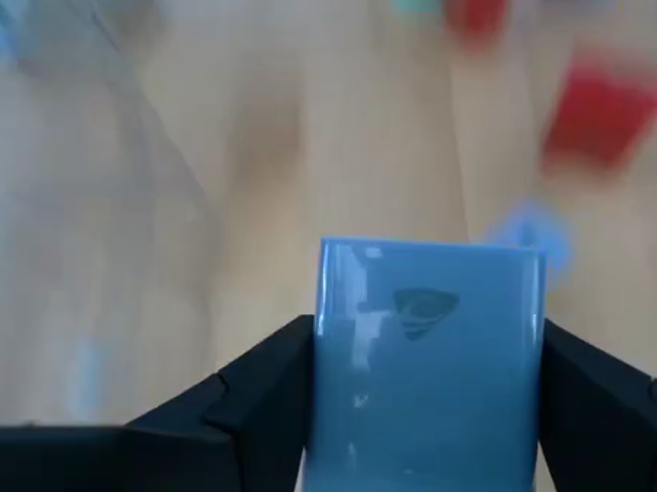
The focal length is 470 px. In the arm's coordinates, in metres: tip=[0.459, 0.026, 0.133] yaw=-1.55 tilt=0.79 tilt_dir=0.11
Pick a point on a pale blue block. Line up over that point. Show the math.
Pale blue block: pixel (429, 369)
Spot straight below the gripper: (414, 337)
Gap right in the picture ≈ 0.002 m
Gap up in the picture ≈ -0.011 m
Picture right, in the arm's axes = (cos(yaw), sin(yaw)) = (cos(-1.55), sin(-1.55)) = (0.021, -1.000)
Picture up, in the arm's axes = (-sin(yaw), cos(yaw)) = (1.000, 0.021)
Move = gap right * picture right + gap up * picture up = 0.002 * (0.021, -1.000) + (-0.011) * (1.000, 0.021) = (-0.011, -0.002) m
Goal = tip + move = (0.459, 0.026) + (-0.011, -0.002) = (0.448, 0.024) m
Distance to move = sqrt((-0.011)^2 + (-0.002)^2) = 0.011 m
Lined up to begin with (within 0.02 m)? 0.011 < 0.02, so yes
